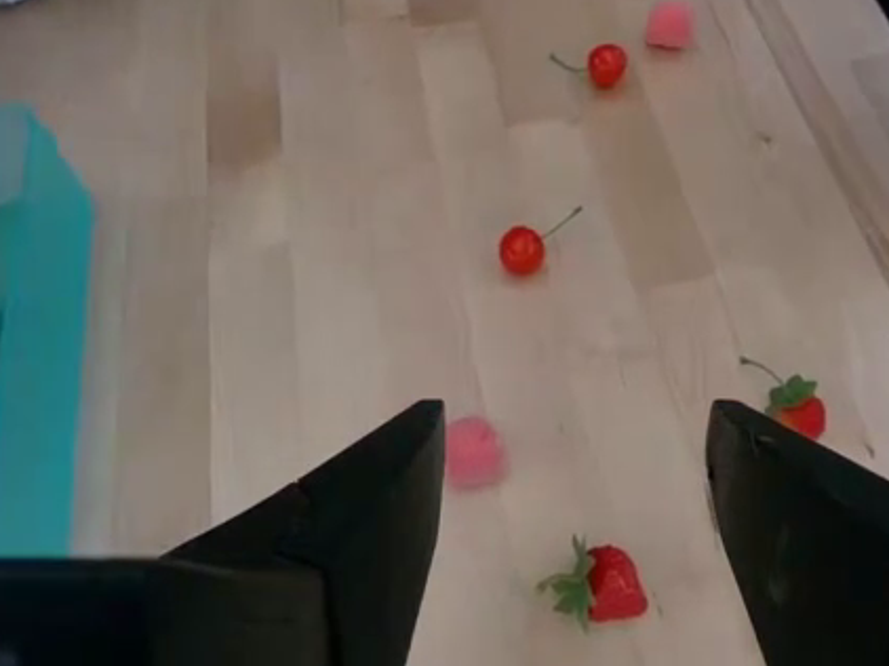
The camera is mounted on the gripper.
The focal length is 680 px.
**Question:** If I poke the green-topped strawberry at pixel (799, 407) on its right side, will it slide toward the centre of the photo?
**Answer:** yes

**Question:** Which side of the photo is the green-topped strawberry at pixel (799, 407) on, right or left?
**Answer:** right

